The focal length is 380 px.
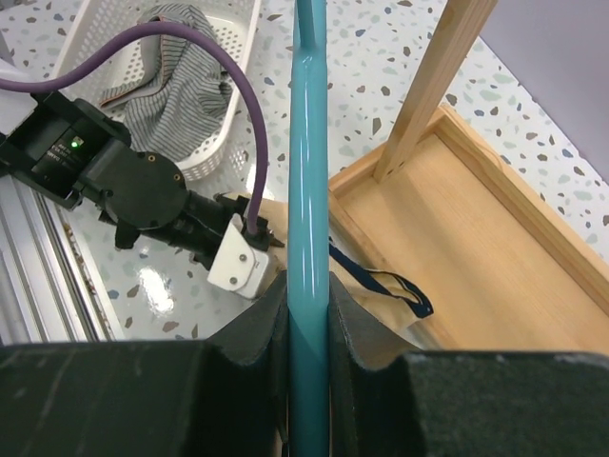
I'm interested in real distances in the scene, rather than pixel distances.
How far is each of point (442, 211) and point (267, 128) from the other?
0.284 meters

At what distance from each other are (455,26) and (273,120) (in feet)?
1.085

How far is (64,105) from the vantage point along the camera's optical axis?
28.2 centimetres

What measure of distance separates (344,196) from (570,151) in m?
0.367

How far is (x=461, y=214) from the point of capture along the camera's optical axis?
52.9 cm

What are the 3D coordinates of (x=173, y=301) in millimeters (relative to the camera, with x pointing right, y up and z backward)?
(-177, -86, -478)

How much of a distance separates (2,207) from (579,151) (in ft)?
2.771

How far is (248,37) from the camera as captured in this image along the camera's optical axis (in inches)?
19.89

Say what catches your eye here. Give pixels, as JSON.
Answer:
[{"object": "teal hanger", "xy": [309, 143]}]

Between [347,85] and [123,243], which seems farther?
[347,85]

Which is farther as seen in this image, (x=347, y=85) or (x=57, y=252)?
(x=347, y=85)

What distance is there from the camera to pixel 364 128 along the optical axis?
57.2 centimetres

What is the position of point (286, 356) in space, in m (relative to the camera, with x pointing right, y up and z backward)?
(-0.007, -0.033, -0.100)

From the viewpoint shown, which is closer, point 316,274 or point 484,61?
point 316,274

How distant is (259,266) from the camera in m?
0.301

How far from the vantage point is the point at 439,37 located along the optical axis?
30.1 centimetres

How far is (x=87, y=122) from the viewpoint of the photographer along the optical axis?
11.62 inches

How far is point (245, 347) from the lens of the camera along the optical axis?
74 millimetres
